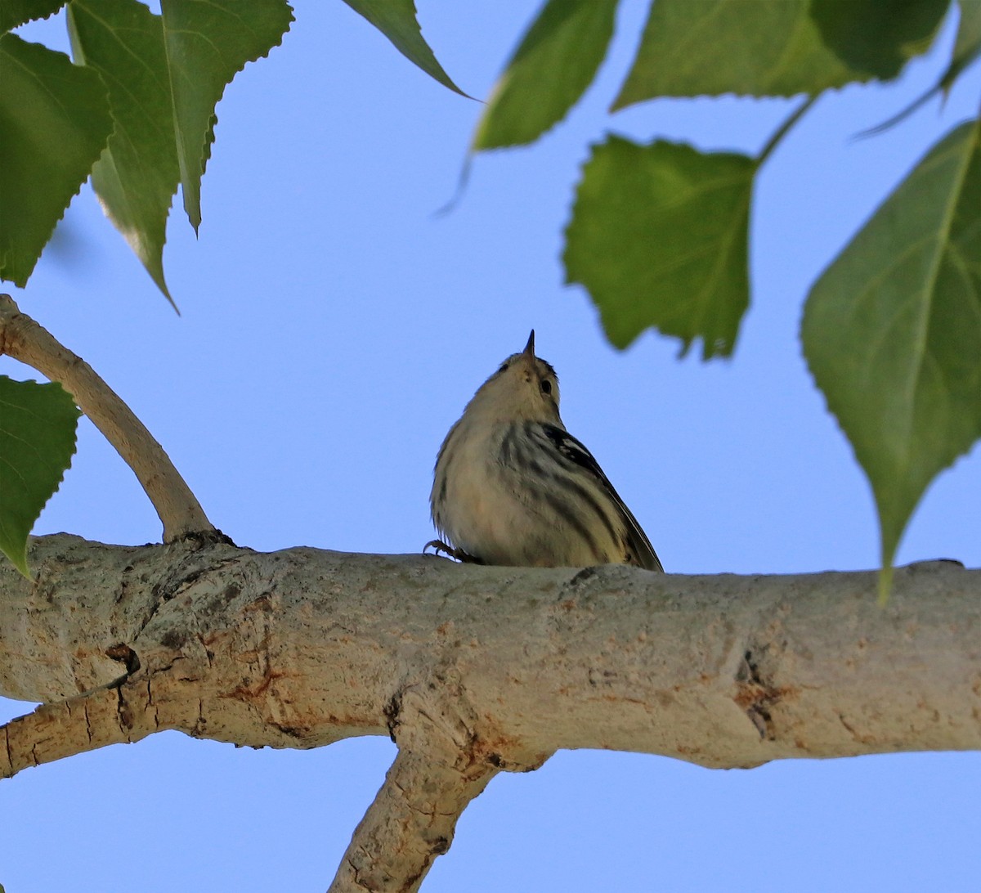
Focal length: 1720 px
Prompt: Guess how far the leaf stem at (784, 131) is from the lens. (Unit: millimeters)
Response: Roughly 507mm.

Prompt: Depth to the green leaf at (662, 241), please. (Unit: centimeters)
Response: That's 51.4cm.

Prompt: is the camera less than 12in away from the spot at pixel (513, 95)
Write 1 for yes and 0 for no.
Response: 0

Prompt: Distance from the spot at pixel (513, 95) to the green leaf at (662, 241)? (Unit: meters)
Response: Estimated: 0.064m.

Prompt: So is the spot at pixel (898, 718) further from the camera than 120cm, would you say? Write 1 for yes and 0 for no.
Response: 0

